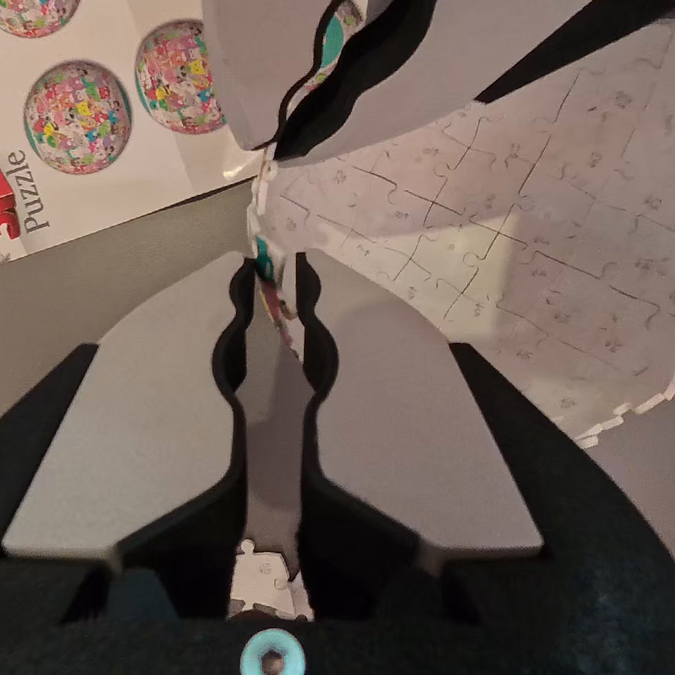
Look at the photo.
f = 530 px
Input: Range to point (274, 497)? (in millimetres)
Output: Roughly 233 mm.
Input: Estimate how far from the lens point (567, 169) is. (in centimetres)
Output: I'd say 19.2 cm.
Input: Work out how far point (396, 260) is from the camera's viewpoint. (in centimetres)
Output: Roughly 21.3 cm from the viewpoint.
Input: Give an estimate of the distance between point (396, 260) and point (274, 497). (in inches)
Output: Straight line: 4.5 in.
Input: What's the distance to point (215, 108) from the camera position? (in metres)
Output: 0.207 m or so.
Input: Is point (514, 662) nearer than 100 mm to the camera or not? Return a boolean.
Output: True
